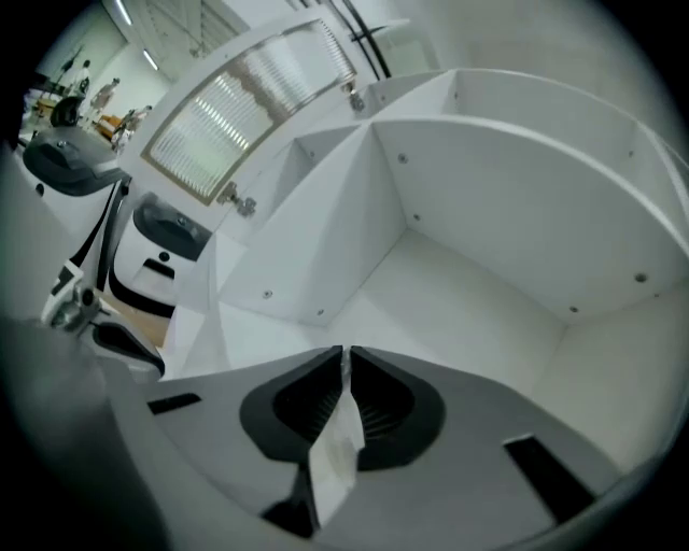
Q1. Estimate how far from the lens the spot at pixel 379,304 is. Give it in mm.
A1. Approx. 338mm.

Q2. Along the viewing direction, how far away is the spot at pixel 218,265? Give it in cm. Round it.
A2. Approx. 24cm.

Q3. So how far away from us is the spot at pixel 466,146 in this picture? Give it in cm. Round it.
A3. Approx. 12cm.

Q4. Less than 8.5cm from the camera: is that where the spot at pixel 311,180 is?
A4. No.

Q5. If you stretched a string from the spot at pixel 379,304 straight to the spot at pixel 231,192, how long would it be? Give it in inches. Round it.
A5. Approx. 18in.

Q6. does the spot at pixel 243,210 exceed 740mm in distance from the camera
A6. No.

